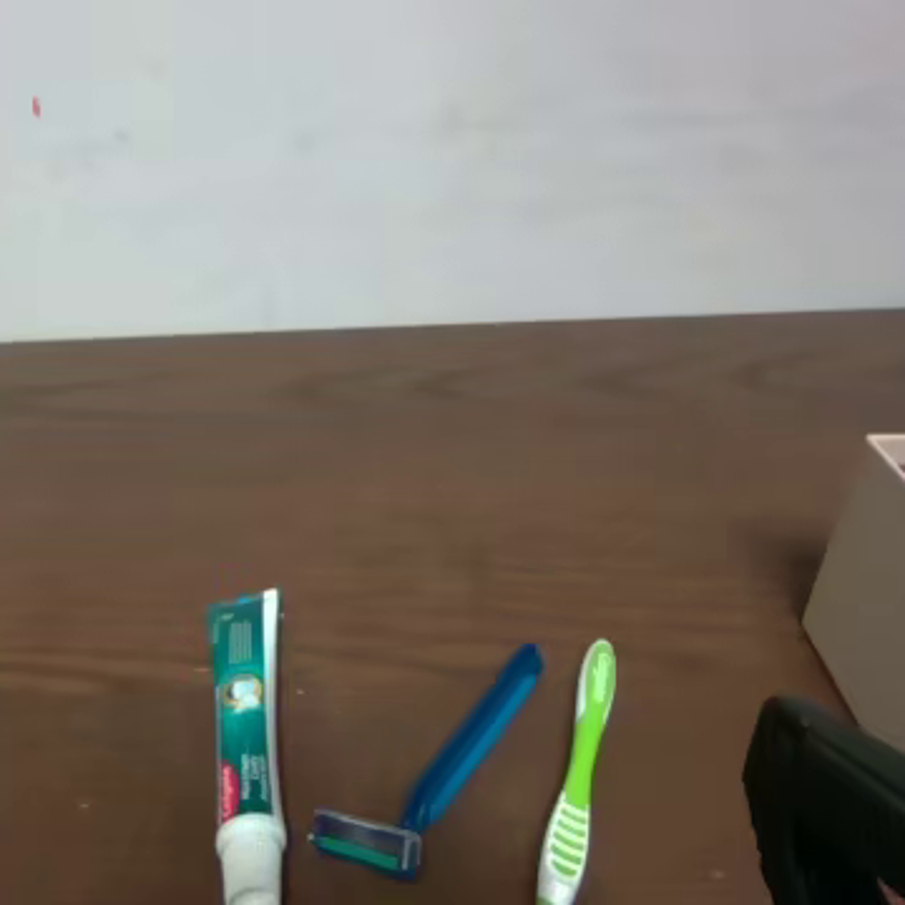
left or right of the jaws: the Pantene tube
left
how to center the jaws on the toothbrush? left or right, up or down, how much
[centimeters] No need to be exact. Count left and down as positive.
(-7, +15)
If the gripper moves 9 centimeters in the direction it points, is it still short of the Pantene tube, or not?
yes
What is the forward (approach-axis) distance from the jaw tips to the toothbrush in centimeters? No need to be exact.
10
